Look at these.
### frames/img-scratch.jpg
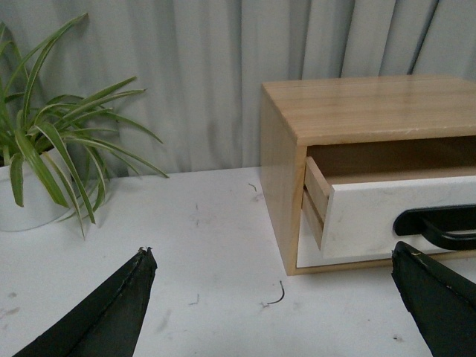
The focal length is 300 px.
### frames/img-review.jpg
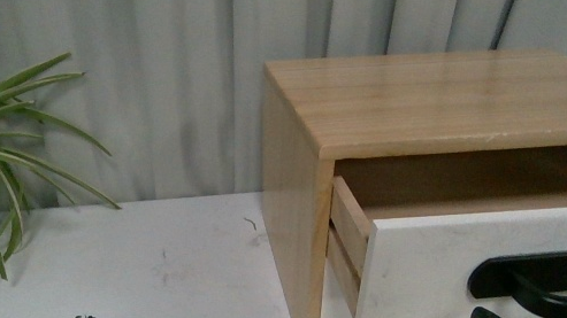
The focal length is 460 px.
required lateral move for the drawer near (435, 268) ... right
